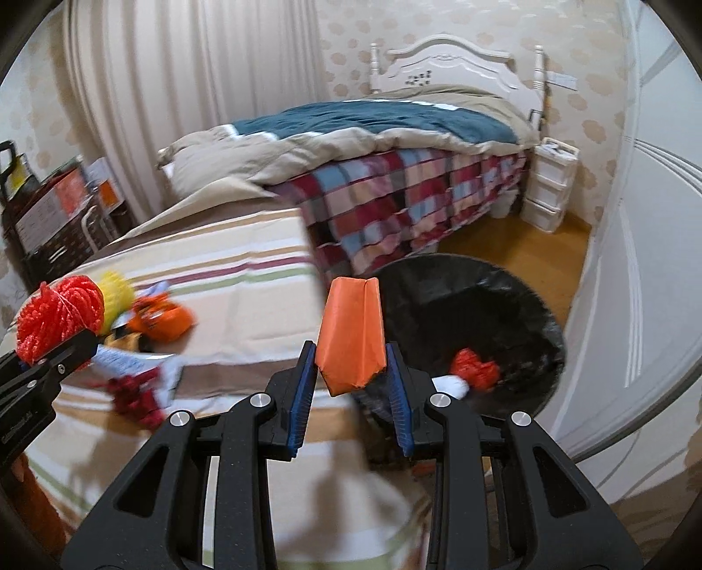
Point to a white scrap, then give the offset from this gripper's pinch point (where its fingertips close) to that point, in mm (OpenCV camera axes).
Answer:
(452, 386), offset (131, 100, 192)

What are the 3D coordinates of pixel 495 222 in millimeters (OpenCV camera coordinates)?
(894, -373, 1491)

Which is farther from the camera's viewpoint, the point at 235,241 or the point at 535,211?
the point at 535,211

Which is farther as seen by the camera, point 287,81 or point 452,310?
point 287,81

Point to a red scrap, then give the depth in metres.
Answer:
[474, 362], 0.347 metres

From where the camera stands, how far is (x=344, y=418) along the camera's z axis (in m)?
0.150

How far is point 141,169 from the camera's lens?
1.338 m

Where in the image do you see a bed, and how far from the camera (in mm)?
[395,145], 630 mm

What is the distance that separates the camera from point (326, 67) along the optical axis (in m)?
1.933

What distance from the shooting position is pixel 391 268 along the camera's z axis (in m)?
0.371

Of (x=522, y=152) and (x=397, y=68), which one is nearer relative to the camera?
(x=522, y=152)

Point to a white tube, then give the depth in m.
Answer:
[127,362], 0.153 m

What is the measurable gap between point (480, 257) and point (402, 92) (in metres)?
1.438

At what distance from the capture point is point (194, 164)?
21.27 inches

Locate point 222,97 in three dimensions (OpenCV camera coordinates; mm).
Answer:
(-945, -1351, 1462)

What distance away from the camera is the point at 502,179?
46.21 inches

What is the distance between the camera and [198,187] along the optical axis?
461mm

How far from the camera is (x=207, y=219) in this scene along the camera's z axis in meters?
0.361

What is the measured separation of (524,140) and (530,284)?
0.804 metres

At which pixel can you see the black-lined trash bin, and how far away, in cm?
(474,298), 36.4 cm

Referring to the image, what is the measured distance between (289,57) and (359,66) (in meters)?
0.714

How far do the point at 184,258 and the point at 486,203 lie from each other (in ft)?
4.040

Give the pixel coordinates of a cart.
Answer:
[48, 215]
